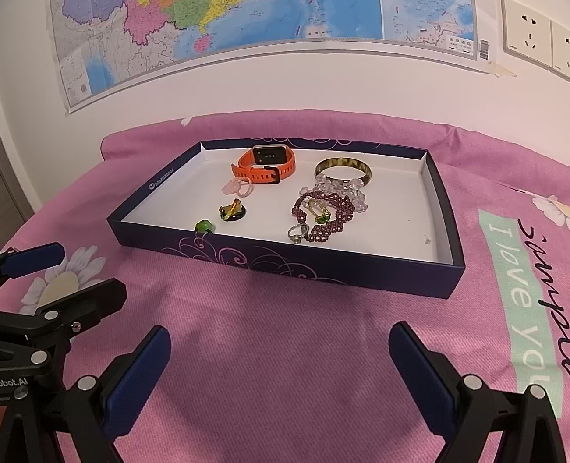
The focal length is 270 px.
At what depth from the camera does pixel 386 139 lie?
0.343 meters

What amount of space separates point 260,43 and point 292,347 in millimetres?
400

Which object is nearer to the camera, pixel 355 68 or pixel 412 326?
pixel 412 326

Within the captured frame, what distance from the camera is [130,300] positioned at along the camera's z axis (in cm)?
18.1

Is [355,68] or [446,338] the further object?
[355,68]

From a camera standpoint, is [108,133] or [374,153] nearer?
[374,153]

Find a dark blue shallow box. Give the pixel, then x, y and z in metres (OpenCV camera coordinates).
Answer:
(290, 263), at (0.003, 0.021, 0.176)

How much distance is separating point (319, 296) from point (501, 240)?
18.3 centimetres

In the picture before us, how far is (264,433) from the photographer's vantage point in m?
0.105

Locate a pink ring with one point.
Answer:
(239, 187)

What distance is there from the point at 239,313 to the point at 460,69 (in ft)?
1.310

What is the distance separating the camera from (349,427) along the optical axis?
103 millimetres

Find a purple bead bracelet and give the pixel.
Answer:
(342, 213)

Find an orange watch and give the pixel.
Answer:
(266, 163)

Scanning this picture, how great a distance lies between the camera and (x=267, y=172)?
0.917 ft

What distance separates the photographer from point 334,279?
0.572ft

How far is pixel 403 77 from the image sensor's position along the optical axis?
0.990ft

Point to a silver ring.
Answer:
(296, 232)

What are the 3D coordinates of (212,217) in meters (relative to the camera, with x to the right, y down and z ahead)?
(-0.069, -0.014, 0.251)

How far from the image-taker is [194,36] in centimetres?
34.3

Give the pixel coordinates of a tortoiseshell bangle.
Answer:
[341,170]

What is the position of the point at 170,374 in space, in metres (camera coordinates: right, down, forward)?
(-0.069, 0.084, 0.133)

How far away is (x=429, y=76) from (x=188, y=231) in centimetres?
35.9
